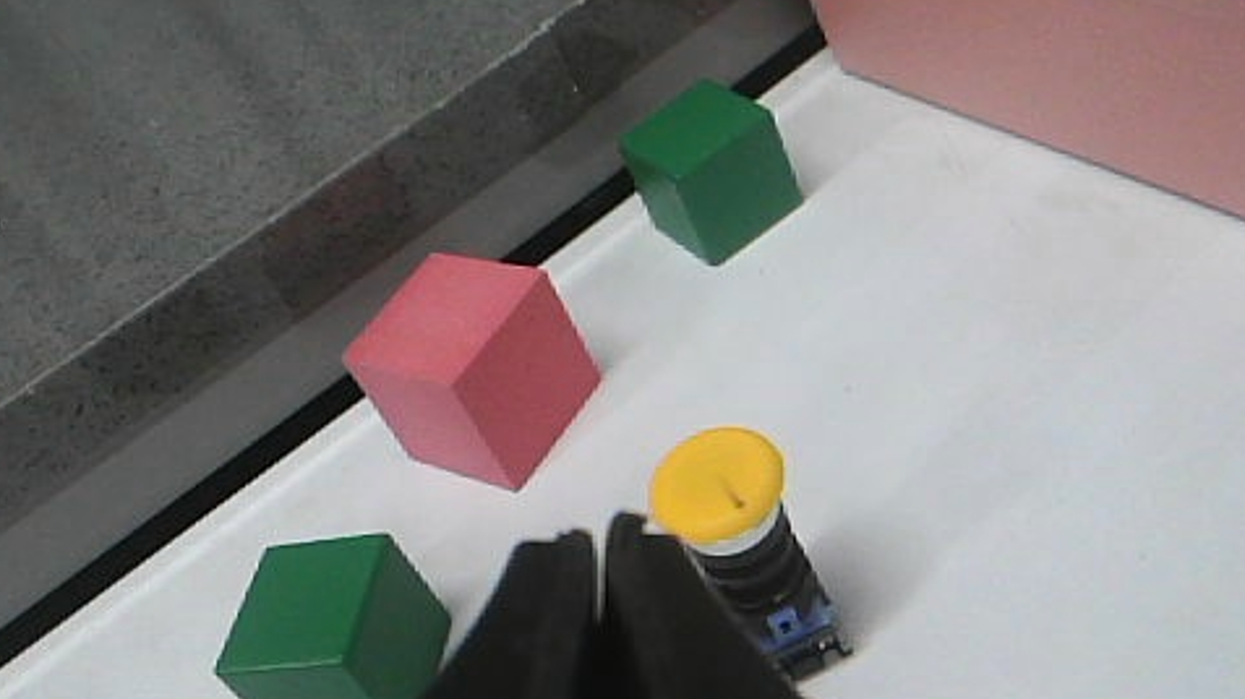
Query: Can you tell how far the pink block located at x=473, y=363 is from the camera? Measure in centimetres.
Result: 44.0 centimetres
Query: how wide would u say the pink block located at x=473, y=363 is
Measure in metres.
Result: 0.081 metres
